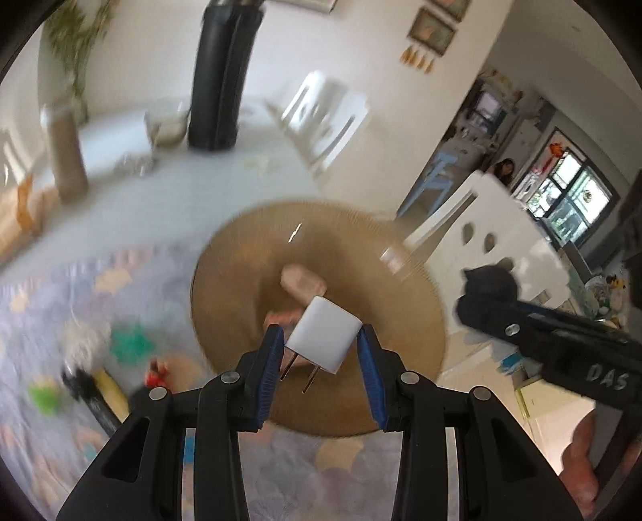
Estimate the distance from the camera to the point at (387, 143). 1.172m
Could you tell me how far apart the point at (262, 160) and the point at (282, 399) really are? 0.440m
Need depth of the point at (478, 105) from the camera. 2.706m
